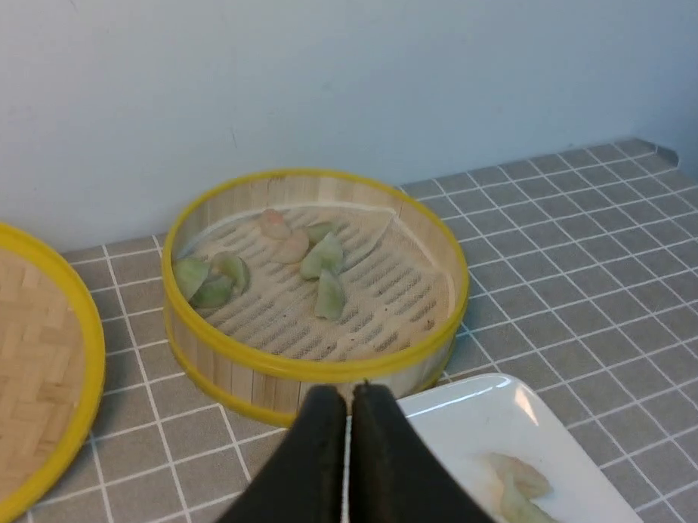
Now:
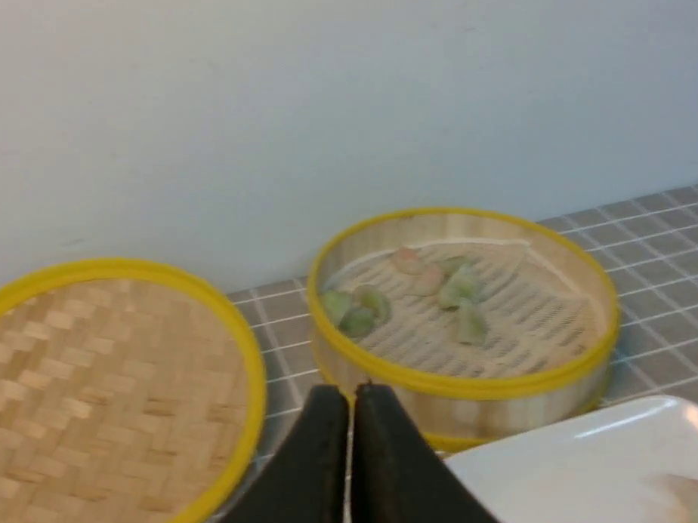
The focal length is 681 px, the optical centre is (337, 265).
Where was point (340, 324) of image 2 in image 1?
[194, 296]
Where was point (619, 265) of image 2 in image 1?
[478, 234]
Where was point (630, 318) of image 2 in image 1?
[479, 290]
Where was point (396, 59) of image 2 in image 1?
[265, 11]
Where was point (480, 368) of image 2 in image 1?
[333, 344]
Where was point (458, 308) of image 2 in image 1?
[318, 279]
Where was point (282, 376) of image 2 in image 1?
[128, 347]
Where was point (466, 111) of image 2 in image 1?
[338, 71]
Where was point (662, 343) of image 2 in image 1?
[504, 316]
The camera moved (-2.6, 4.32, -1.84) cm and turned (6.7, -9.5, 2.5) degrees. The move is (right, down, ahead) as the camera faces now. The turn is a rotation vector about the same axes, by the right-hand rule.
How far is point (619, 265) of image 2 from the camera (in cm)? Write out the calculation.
Match in image 1: (478, 234)
Lens distortion: small
Corrected for the turn = (478, 234) rotated by (-6.7, 9.5, -2.5) degrees = (602, 305)
Parallax in y = 305 - 265 = 40 px
Pixels from centre = 305 - 265 = 40 px
Depth = (focal length · move down - pixels from centre · move ahead) / parallax = (681 · 4.32 - 40 · (-1.84)) / 40 = (2941.92 - (-73.6)) / 40 = 3015.52 / 40 = 75.4 cm
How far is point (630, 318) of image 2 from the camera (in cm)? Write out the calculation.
Match in image 1: (479, 290)
Lens distortion: small
Corrected for the turn = (479, 290) rotated by (-6.7, 9.5, -2.5) degrees = (607, 365)
Parallax in y = 365 - 318 = 47 px
Pixels from centre = 365 - 265 = 100 px
Depth = (focal length · move down - pixels from centre · move ahead) / parallax = (681 · 4.32 - 100 · (-1.84)) / 47 = (2941.92 - (-184)) / 47 = 3125.92 / 47 = 66.5 cm
